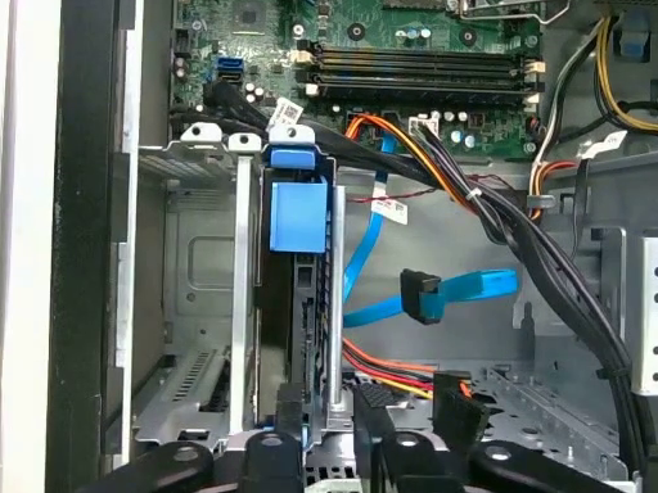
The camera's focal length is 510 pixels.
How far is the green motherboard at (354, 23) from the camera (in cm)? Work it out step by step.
Physical span: about 24.0 cm
Edge pixels: (177, 19), (539, 29)
Span in the image = sqrt((539 - 177)^2 + (29 - 19)^2) = 362 px
Depth = focal length * physical span / span in the image = 510 * 24.0 / 362 = 33.8 cm
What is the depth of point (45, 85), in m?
0.175
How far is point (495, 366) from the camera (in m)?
0.351
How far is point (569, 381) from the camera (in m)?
0.301
